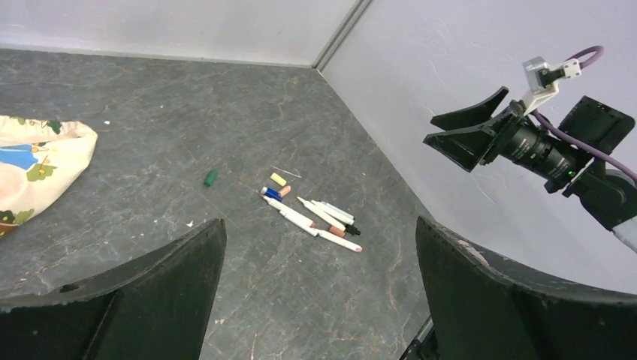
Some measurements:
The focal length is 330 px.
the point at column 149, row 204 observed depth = 17.7 in
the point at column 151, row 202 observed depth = 17.9 in
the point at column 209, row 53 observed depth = 28.3 in
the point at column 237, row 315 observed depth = 16.9 in
